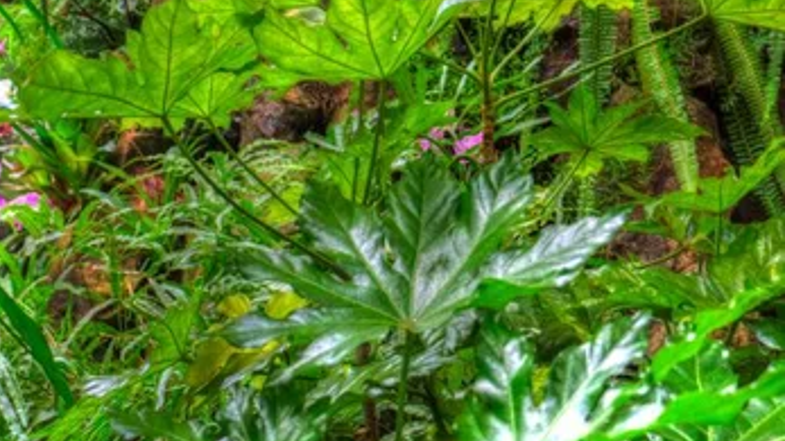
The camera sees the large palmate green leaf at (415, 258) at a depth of 1.011 meters.
